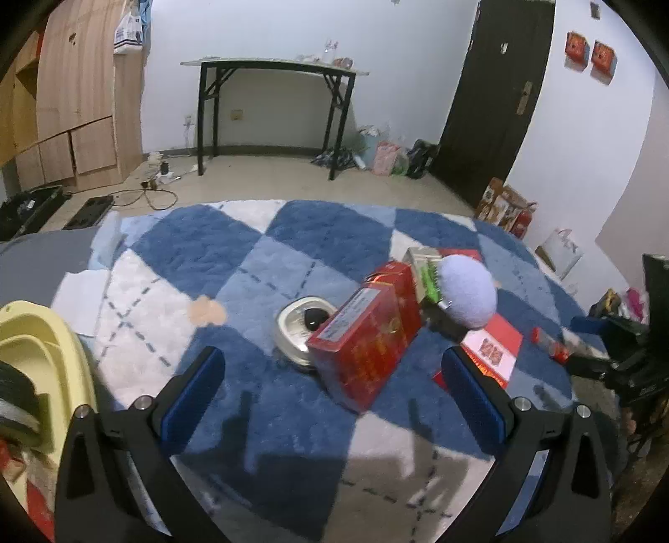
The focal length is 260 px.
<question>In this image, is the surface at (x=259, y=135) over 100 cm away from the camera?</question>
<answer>Yes</answer>
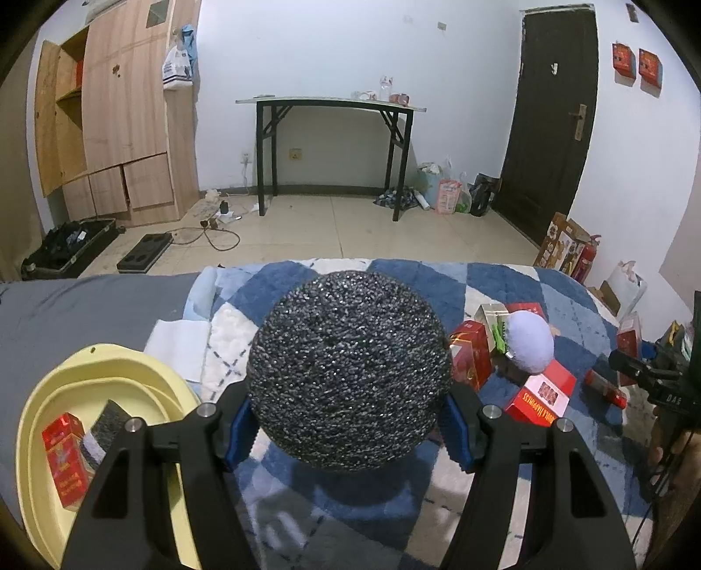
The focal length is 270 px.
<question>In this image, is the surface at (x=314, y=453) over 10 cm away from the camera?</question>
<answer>No</answer>
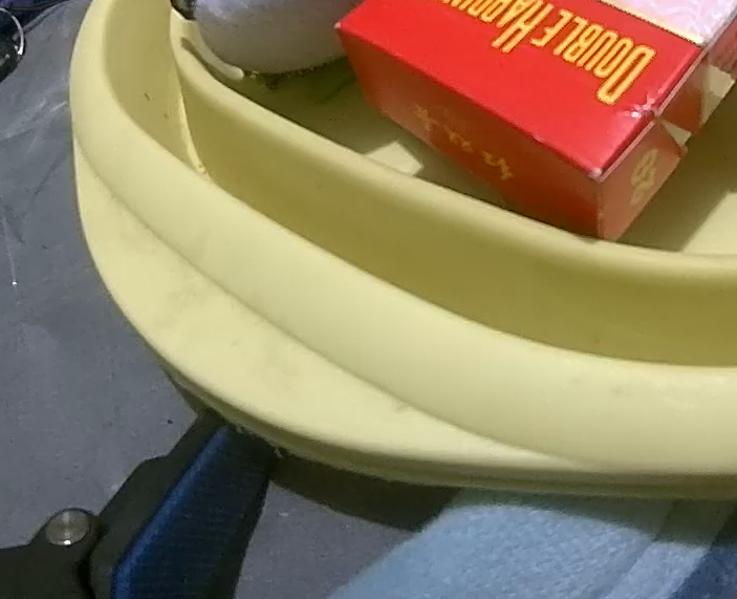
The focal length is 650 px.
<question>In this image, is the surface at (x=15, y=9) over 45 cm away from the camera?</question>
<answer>No</answer>
